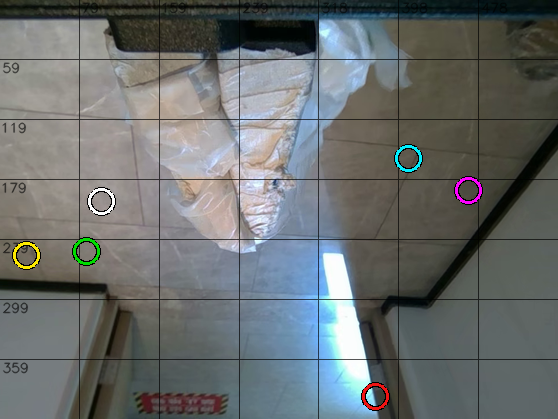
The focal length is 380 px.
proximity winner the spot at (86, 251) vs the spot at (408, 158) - The spot at (408, 158)
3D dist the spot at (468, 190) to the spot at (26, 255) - 5.1 feet
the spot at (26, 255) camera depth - 4.4 feet
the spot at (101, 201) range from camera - 3.9 feet
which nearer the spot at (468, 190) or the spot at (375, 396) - The spot at (468, 190)
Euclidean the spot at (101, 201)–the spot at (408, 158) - 3.2 feet
